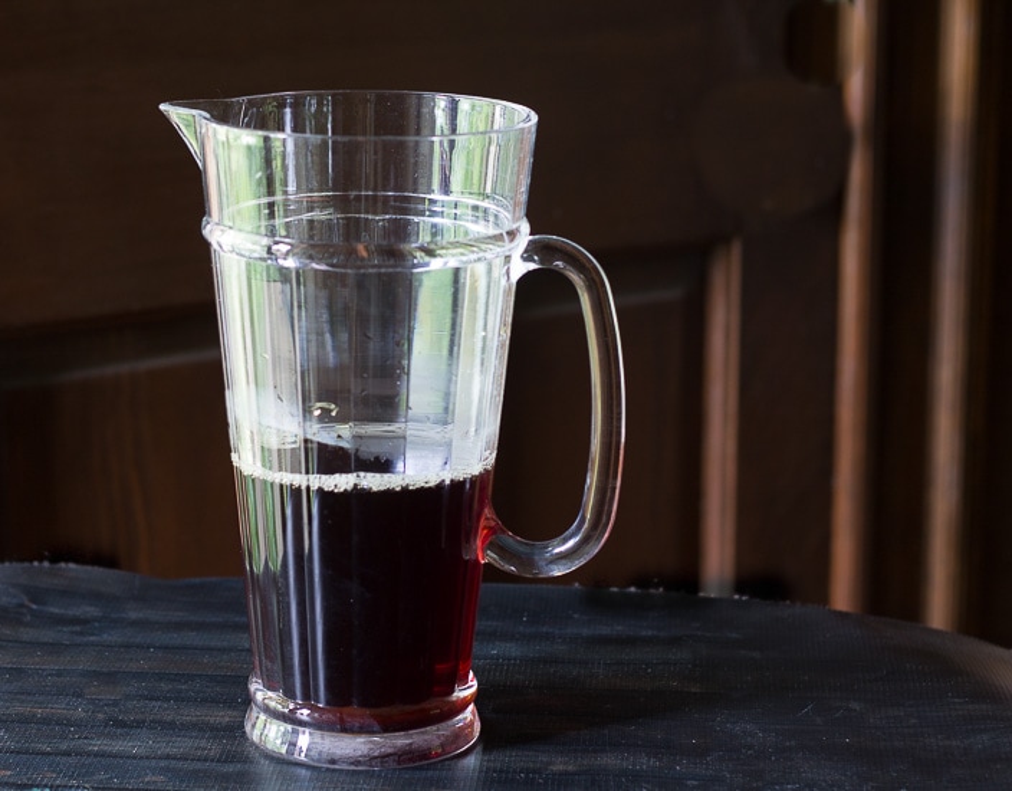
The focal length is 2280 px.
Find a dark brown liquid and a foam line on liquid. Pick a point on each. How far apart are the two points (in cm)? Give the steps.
Dark brown liquid: pixel (364, 596), depth: about 83.4 cm
Foam line on liquid: pixel (358, 476), depth: about 82.5 cm
Difference across the image: about 4.4 cm
Depth difference = 83.4 - 82.5 = 0.9 cm
Distance = sqrt(difference across the image^2 + depth difference^2) = sqrt(4.4^2 + 0.9^2) = 4.5 cm
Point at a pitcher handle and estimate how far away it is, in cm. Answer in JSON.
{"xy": [600, 423], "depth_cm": 88.2}
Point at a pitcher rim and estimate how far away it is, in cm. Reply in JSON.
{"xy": [210, 105], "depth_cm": 86.3}
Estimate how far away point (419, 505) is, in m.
0.83
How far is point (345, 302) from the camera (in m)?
0.81
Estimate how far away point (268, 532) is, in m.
0.84
